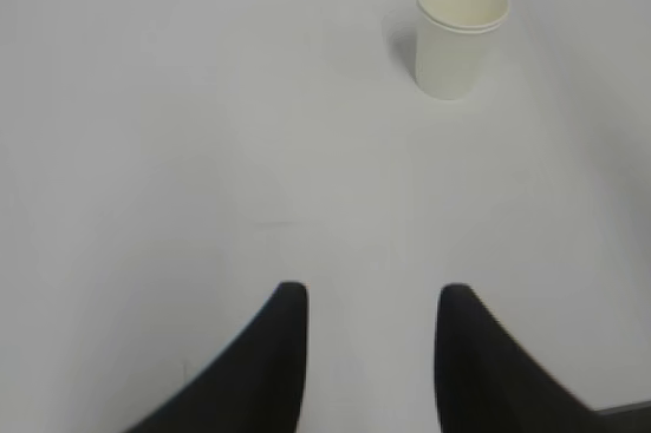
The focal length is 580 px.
vertical distance from gripper axis to the paper cup (gripper frame)? Use inches.
up by 0.7 inches

Should the end effector go left or right so it's aligned with the paper cup?
A) right
B) left
A

how far ahead along the gripper direction is the paper cup
A) 32.9 inches
B) 15.7 inches
B

